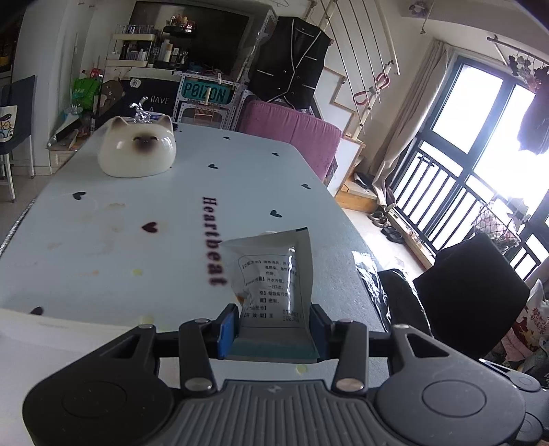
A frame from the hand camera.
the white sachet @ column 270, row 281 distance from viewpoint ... 14.6cm
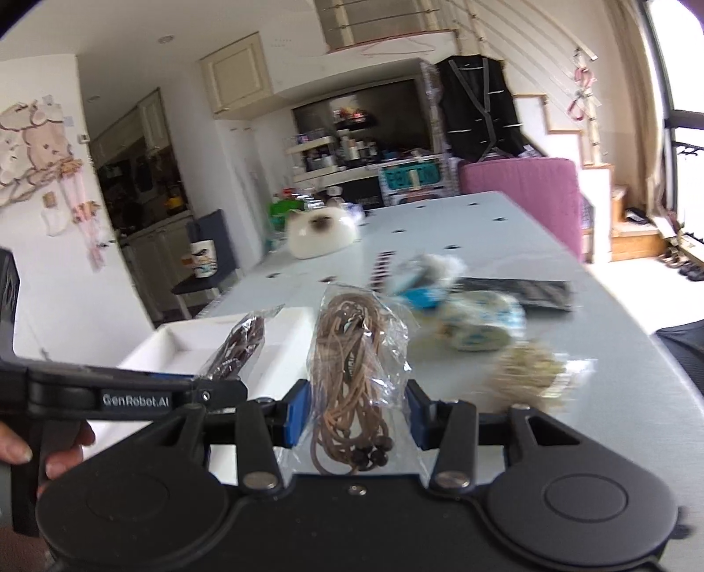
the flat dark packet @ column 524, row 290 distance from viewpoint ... 39.8cm
